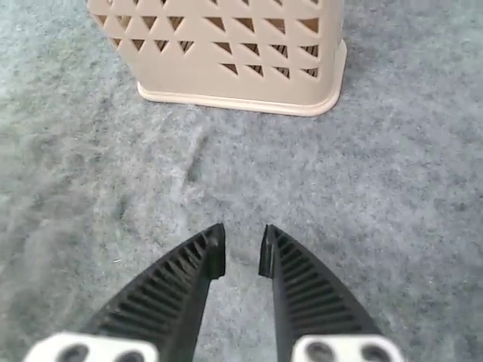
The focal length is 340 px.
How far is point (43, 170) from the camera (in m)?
0.228
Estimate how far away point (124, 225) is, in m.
0.198
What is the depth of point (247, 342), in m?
0.159
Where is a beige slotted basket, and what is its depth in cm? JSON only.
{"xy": [264, 56], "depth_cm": 18.3}
